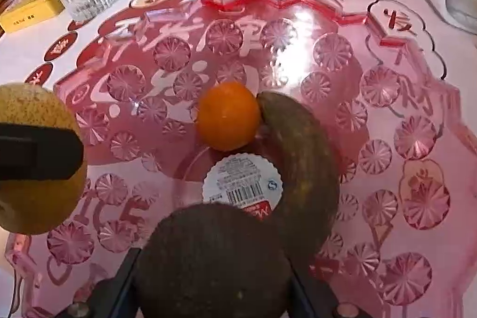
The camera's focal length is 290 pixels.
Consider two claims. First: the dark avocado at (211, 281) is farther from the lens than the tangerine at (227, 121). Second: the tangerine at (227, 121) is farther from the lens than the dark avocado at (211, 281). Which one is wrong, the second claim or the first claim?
the first claim

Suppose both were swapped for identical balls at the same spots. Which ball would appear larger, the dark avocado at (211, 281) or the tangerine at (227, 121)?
the dark avocado

